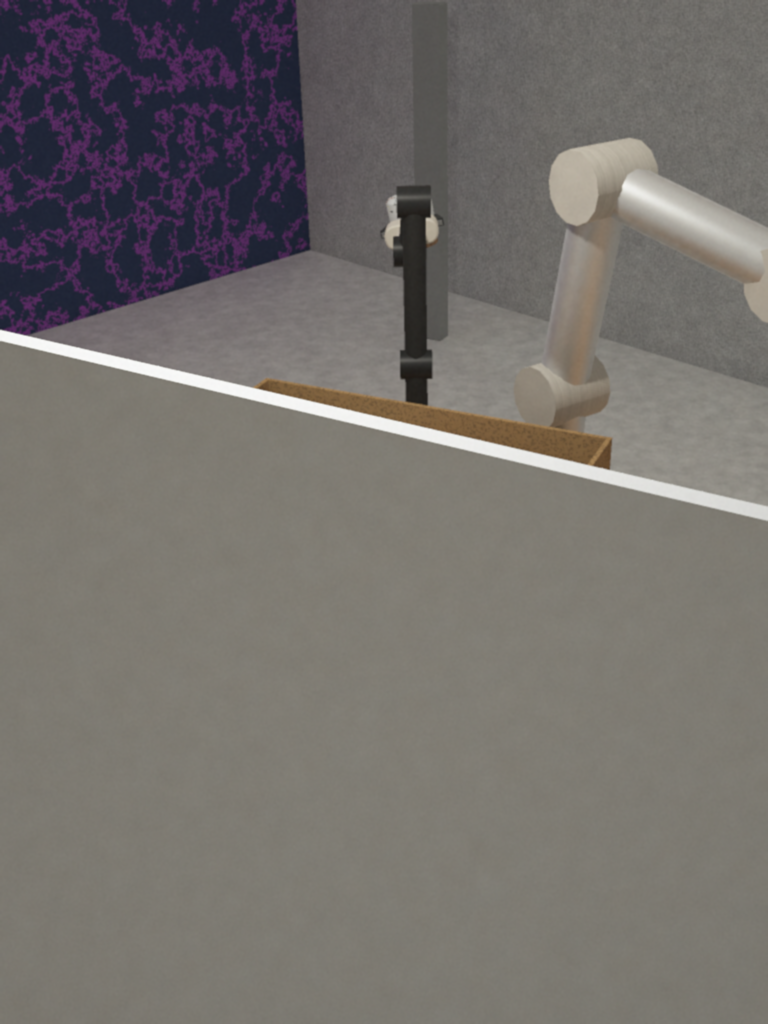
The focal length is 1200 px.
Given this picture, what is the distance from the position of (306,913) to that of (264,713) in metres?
0.275

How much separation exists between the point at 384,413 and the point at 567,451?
0.310 metres

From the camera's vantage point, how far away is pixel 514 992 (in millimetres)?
1218

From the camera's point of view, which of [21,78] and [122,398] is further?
[21,78]

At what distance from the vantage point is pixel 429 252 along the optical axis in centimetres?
493.4

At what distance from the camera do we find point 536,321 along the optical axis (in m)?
5.279

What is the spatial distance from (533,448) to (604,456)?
12.6cm

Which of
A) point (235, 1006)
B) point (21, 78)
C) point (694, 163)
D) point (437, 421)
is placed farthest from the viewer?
point (21, 78)

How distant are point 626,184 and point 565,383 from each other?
0.338 metres

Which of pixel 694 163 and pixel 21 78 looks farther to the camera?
pixel 21 78

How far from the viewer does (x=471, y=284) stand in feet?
18.141

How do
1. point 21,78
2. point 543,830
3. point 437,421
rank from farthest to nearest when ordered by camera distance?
point 21,78 → point 437,421 → point 543,830

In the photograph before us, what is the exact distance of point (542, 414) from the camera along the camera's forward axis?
6.323 feet

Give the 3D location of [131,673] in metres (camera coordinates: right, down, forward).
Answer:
(-0.279, 0.179, 1.323)

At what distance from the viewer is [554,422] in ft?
6.281

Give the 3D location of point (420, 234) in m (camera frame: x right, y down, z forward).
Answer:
(0.060, -0.458, 1.975)

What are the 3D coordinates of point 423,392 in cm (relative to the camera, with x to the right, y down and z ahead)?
(6.9, -21.0, 209.8)

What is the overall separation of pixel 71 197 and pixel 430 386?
1.857 metres

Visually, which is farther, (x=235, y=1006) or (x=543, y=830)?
(x=235, y=1006)

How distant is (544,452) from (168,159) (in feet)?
13.616

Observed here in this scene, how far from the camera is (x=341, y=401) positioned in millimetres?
1968

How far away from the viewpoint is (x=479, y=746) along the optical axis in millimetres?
1089

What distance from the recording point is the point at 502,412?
175.53 inches
